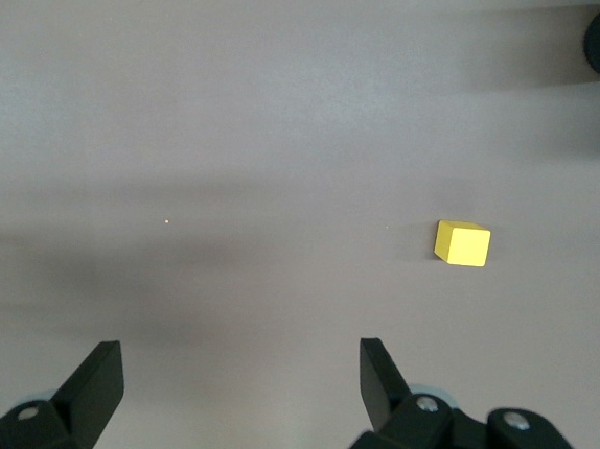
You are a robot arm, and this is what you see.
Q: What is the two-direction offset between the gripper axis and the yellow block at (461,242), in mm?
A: right 266 mm; down 38 mm
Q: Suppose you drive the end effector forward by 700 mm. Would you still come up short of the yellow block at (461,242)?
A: nope
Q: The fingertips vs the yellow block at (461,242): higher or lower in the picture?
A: lower
